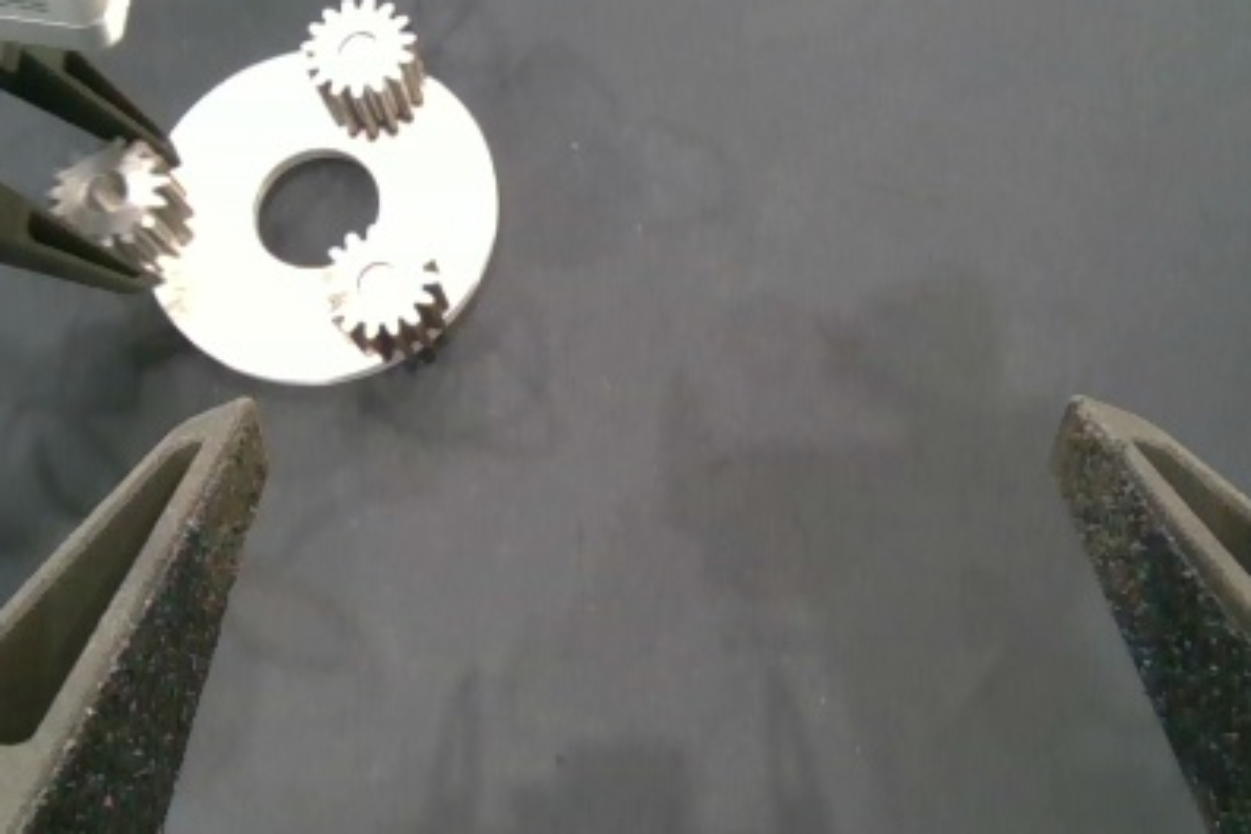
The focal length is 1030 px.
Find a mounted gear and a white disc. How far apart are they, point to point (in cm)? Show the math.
Mounted gear: pixel (383, 298), depth: about 35.0 cm
White disc: pixel (244, 301), depth: about 38.3 cm
Offset in the image plane: about 5.8 cm
Depth offset = 38.3 - 35.0 = 3.3 cm
Total distance = sqrt(offset in the image plane^2 + depth offset^2) = sqrt(5.8^2 + 3.3^2) = 6.7 cm
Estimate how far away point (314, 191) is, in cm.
39.9
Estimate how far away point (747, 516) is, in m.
0.36
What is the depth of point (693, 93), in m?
0.40
